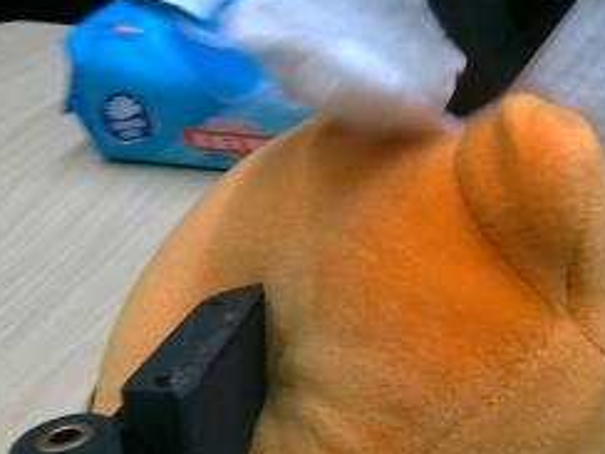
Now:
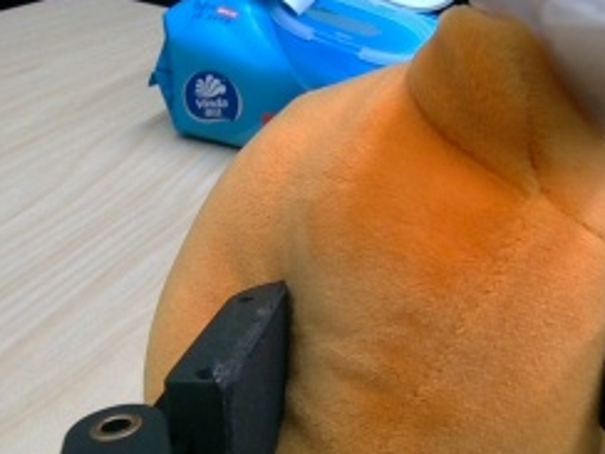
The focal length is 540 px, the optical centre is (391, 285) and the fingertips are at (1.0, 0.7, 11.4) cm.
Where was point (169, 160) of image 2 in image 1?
[96, 186]
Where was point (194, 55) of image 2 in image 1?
[103, 77]
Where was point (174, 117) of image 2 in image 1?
[96, 142]
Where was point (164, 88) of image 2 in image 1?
[82, 114]
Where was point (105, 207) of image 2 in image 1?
[32, 243]
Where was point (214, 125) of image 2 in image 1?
[135, 145]
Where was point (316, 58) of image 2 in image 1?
[228, 66]
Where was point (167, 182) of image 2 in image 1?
[95, 209]
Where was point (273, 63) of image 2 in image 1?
[184, 77]
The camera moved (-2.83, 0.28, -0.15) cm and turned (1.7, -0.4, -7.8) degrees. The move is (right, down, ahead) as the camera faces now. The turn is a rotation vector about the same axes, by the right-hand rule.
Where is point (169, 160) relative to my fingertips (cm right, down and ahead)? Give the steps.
Same point in image 1: (96, 186)
Lens distortion: small
Corrected for the turn = (96, 186) rotated by (-1.7, 0.4, 7.8) degrees = (118, 164)
Shift in x = 118 - 169 = -51 px
Pixels from centre = 118 - 391 = -273 px
Depth = (focal length × move right - pixels from centre × move ahead) / shift = (540 × (-2.83) - (-273) × (-0.15)) / (-51) = (-1528.2 - 40.95) / (-51) = -1569.15 / (-51) = 30.8 cm
Right of the camera = (x - centre x) × depth / focal length = (169 - 391) × 30.8 / 540 = -12.7 cm
Down from the camera = (y - centre y) × depth / focal length = (160 - 285) × 30.8 / 540 = -7.1 cm
From the fingertips = (right, down, depth) - fingertips = (-12.7, -7.1, 30.8) - (1.0, 0.7, 11.4) = (-13.7, -7.8, 19.4) cm
Would closing now pinch that exact spot? no
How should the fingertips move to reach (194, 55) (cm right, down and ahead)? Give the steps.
Same point in image 1: (103, 77)
Lens distortion: small
Corrected for the turn = (103, 77) rotated by (-1.7, 0.4, 7.8) degrees = (140, 60)
Shift in x = 140 - 194 = -54 px
Pixels from centre = 140 - 391 = -251 px
Depth = (focal length × move right - pixels from centre × move ahead) / shift = (540 × (-2.83) - (-251) × (-0.15)) / (-54) = (-1528.2 - 37.65) / (-54) = -1565.85 / (-54) = 29.0 cm
Right of the camera = (x - centre x) × depth / focal length = (194 - 391) × 29.0 / 540 = -10.6 cm
Down from the camera = (y - centre y) × depth / focal length = (55 - 285) × 29.0 / 540 = -12.4 cm
From the fingertips = (right, down, depth) - fingertips = (-10.6, -12.4, 29.0) - (1.0, 0.7, 11.4) = (-11.6, -13.1, 17.6) cm
Would closing now pinch that exact spot? no
